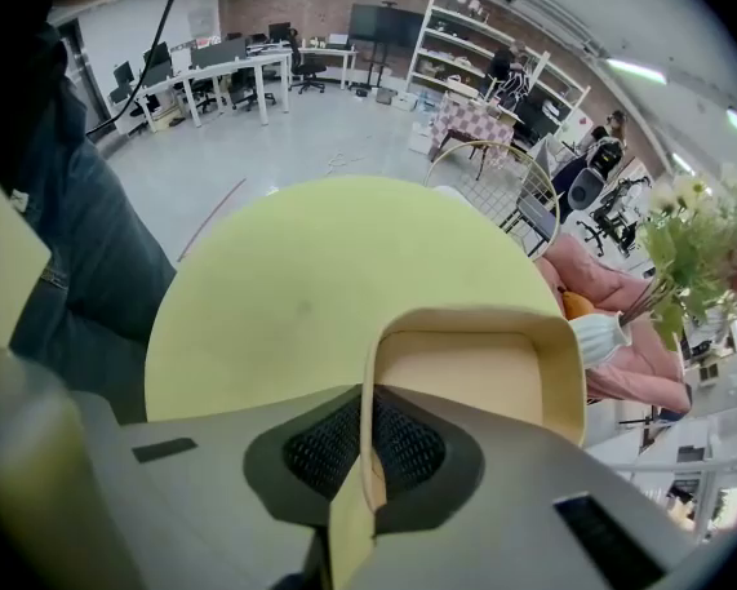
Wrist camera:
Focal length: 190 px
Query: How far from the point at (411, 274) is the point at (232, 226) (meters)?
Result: about 0.251 m
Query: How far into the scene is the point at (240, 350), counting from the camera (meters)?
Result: about 0.175 m
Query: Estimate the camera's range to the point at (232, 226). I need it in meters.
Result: about 0.232 m
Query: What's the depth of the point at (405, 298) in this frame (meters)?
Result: about 0.227 m
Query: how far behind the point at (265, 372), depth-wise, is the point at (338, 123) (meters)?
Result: about 1.723 m
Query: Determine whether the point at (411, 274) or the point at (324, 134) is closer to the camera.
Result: the point at (411, 274)
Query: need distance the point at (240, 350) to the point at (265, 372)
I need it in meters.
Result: about 0.035 m
